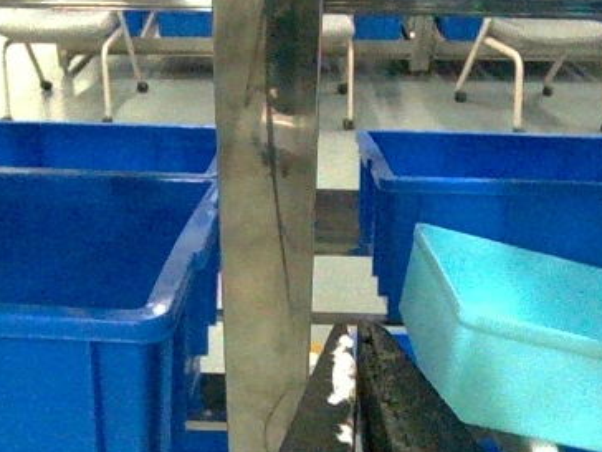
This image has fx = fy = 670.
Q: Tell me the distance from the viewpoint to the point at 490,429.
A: around 62.7 cm
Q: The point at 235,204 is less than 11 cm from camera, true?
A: no
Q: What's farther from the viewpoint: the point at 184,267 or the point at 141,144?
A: the point at 141,144
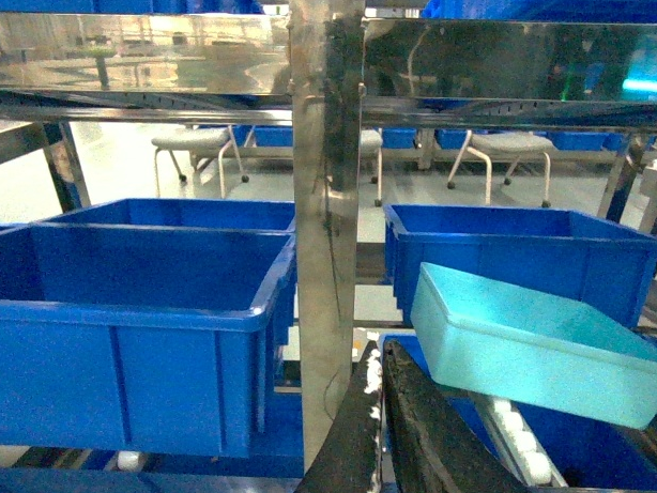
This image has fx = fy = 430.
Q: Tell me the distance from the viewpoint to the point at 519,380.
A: around 54.4 cm
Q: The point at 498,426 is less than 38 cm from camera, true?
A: no
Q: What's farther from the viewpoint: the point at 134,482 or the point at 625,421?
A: the point at 625,421
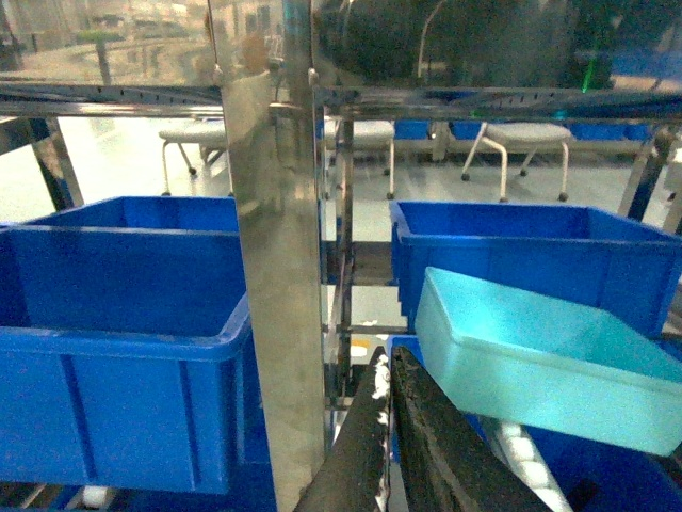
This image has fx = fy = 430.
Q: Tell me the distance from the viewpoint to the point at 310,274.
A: around 20.5 cm
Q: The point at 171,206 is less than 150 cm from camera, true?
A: yes
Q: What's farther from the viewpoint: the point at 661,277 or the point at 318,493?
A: the point at 661,277
